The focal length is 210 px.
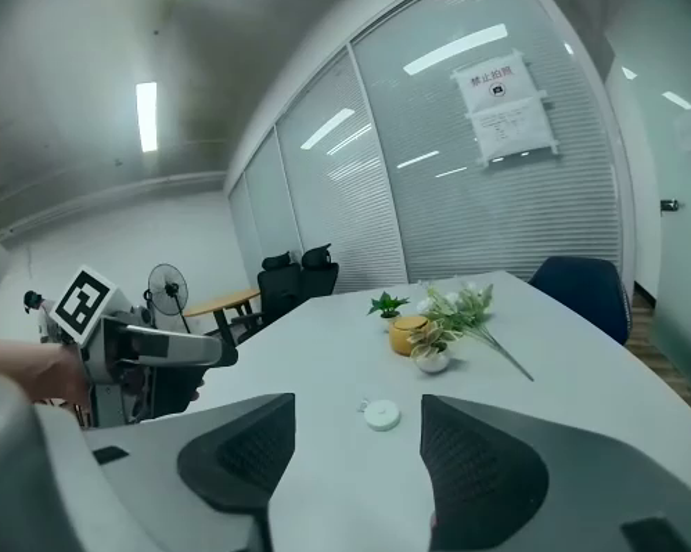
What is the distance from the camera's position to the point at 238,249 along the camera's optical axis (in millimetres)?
3736

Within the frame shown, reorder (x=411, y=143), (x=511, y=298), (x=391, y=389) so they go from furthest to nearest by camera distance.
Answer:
(x=411, y=143)
(x=511, y=298)
(x=391, y=389)

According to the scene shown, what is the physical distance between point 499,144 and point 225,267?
405.6 cm

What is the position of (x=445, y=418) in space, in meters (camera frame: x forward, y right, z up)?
(0.067, 0.040, -0.056)

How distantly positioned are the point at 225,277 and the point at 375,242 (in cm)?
323.1

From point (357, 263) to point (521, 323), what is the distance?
122.6 centimetres

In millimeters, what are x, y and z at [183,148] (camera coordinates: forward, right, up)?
(2788, -2731, 2195)

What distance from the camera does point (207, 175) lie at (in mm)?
3129

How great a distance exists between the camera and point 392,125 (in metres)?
1.057

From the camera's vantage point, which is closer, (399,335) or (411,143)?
(399,335)

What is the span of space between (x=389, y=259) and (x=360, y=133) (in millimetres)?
843

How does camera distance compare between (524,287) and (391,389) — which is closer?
(391,389)

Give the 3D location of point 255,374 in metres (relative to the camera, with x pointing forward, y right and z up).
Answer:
(0.463, -0.224, -0.239)

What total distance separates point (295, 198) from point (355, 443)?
2022 millimetres

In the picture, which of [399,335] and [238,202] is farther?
[238,202]

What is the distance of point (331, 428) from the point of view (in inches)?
10.32

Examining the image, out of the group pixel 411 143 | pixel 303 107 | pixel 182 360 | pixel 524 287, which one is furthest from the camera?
pixel 303 107

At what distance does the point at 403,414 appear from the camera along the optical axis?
25.9cm

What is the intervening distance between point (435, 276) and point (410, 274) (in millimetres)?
163

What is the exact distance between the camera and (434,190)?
101.1cm

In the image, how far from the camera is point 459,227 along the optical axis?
0.968 metres

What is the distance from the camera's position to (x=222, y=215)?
141.97 inches

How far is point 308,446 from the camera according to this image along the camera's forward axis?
23.5cm
